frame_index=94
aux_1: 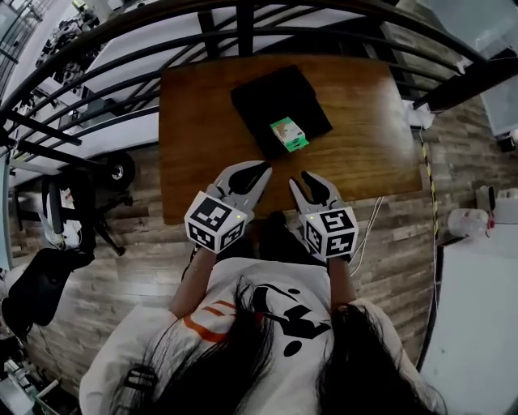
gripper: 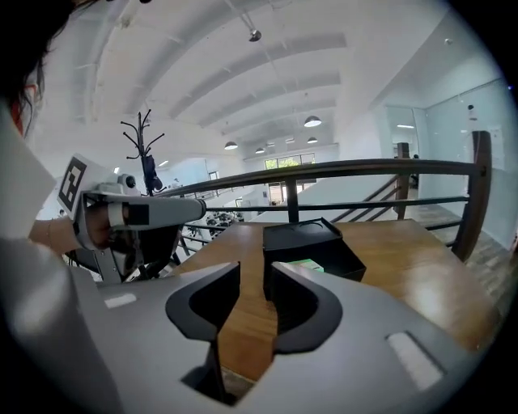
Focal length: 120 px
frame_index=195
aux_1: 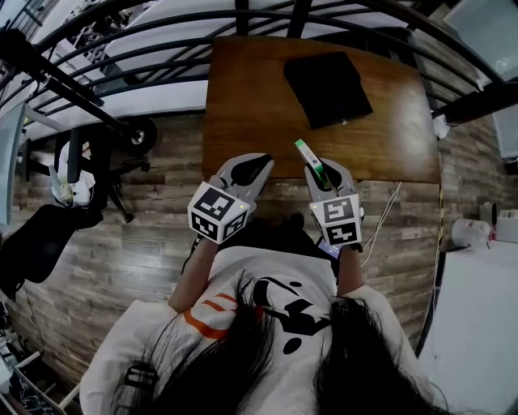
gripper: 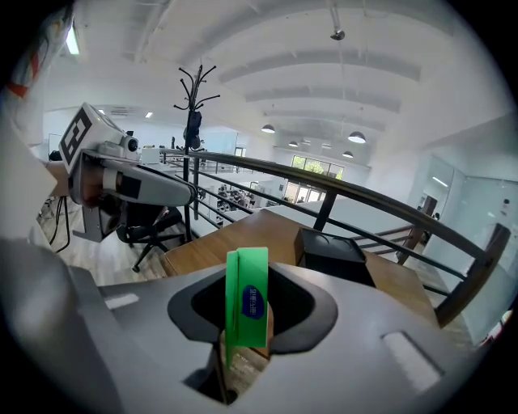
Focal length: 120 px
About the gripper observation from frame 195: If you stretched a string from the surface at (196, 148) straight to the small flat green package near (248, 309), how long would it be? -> ~1.11 m
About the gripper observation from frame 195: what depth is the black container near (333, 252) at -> ~0.36 m
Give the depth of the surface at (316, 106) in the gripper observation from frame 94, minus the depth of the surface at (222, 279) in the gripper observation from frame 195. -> 3.44 m
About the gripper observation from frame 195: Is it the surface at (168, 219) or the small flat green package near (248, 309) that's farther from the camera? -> the surface at (168, 219)
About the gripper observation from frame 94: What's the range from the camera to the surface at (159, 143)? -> ~3.43 m
